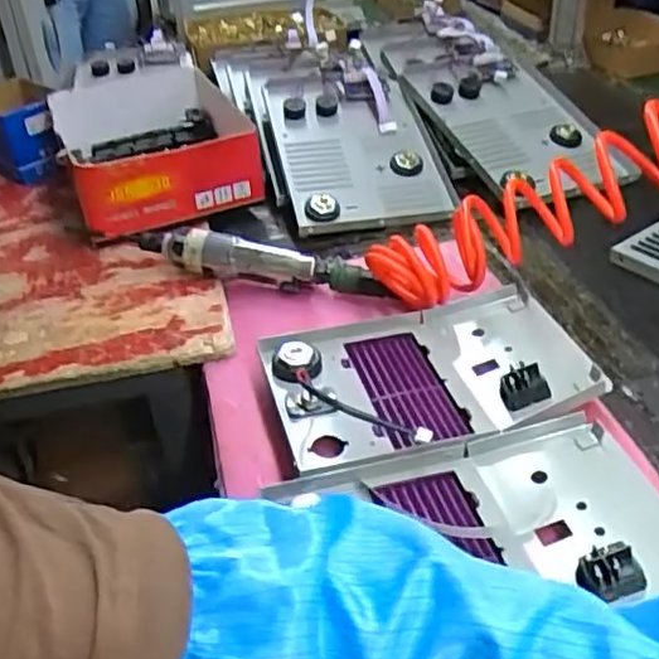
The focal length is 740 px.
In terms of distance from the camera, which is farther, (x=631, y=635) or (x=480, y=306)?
(x=480, y=306)

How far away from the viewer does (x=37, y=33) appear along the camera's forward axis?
42.85 inches

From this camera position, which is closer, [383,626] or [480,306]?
[383,626]

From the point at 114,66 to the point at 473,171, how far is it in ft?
2.420

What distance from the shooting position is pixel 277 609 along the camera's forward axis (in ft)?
0.847

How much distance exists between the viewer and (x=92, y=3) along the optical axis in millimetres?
2135

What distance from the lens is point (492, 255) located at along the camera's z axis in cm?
76.6

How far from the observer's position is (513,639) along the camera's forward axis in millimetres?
263

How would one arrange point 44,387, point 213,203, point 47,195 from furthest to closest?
point 47,195 > point 213,203 > point 44,387

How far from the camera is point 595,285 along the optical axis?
73.0cm

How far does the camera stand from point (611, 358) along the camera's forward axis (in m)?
0.619

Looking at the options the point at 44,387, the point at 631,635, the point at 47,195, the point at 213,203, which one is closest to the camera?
the point at 631,635

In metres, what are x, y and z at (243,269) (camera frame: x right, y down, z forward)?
(-0.083, -0.059, 0.709)

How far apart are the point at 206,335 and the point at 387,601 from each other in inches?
16.07

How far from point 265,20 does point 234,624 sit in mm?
1439

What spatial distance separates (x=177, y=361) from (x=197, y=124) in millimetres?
505

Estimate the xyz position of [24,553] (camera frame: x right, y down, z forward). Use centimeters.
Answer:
(-9.9, 7.3, 23.8)

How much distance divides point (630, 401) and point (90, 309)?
49.2 centimetres

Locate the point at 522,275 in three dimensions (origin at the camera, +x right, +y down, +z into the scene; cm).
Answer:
(18.7, -5.3, 71.8)

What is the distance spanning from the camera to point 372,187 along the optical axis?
0.890m

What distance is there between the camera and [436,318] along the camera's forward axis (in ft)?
2.122

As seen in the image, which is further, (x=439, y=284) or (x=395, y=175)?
(x=395, y=175)

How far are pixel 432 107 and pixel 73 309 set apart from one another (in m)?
0.536
